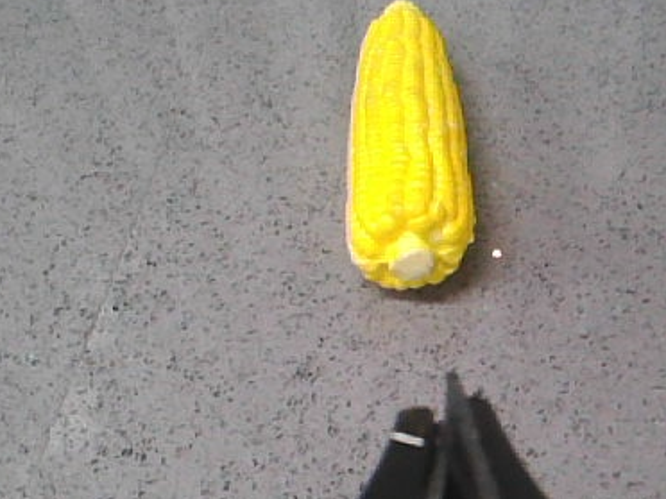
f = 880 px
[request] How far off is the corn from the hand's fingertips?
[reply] 21.3 cm
